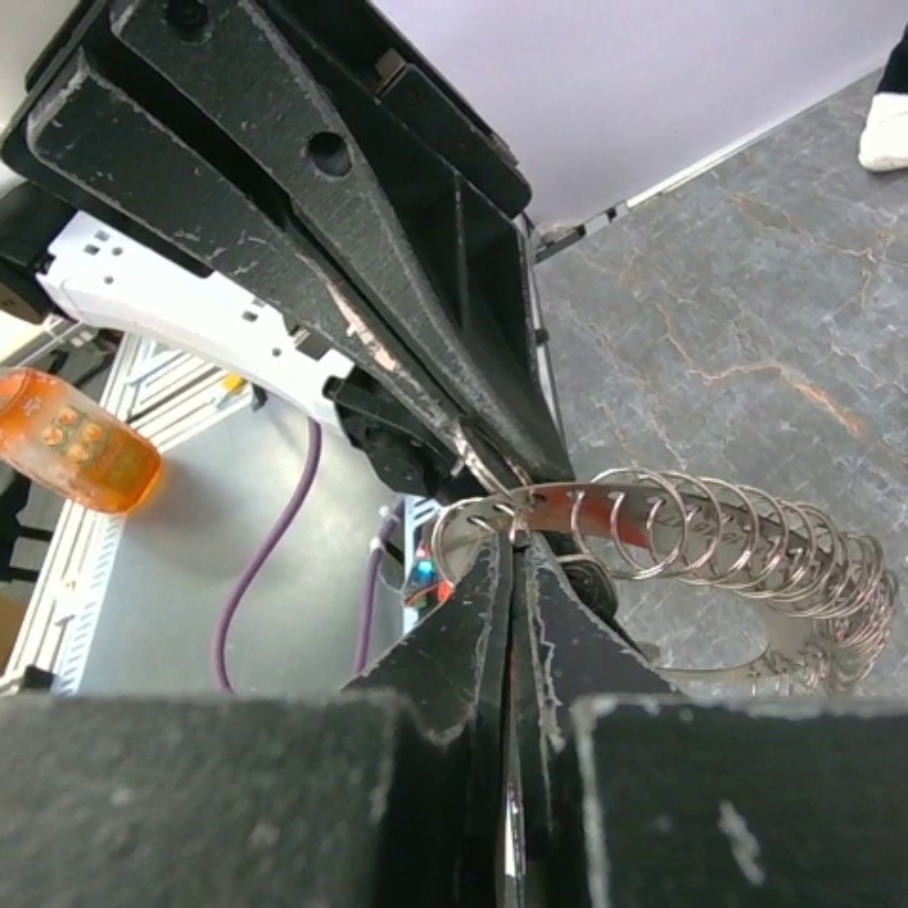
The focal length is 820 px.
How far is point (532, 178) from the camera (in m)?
0.716
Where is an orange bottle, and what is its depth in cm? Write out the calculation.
Position in the image: (38, 424)
Endpoints: (22, 471), (75, 390)
Span in the image = √((75 − 22)² + (471 − 390)²) = 97 px
Actual span ≈ 8.5 cm
Distance = focal length × actual span / span in the image = 820 × 8.5 / 97 = 71.9 cm
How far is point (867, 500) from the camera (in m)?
0.409
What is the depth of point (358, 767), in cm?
3.3
